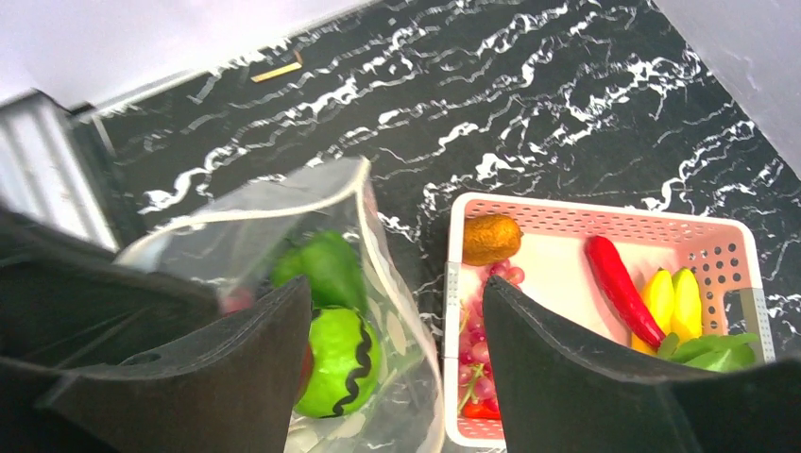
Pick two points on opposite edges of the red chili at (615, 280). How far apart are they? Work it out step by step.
Real size ≈ 12.3 cm
Endpoints: (591, 238), (655, 350)
Size in pixels = √((655 - 591)² + (350 - 238)²) = 129 px
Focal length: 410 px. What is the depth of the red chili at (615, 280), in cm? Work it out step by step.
Distance from the camera = focal length × real size / size in pixels = 410 × 12.3 / 129 = 39.1 cm
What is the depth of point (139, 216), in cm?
41.5
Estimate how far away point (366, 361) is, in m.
0.284
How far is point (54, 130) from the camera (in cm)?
43.1
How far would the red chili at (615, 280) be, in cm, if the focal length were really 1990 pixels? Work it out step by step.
Distance from the camera = focal length × real size / size in pixels = 1990 × 12.3 / 129 = 189.7 cm
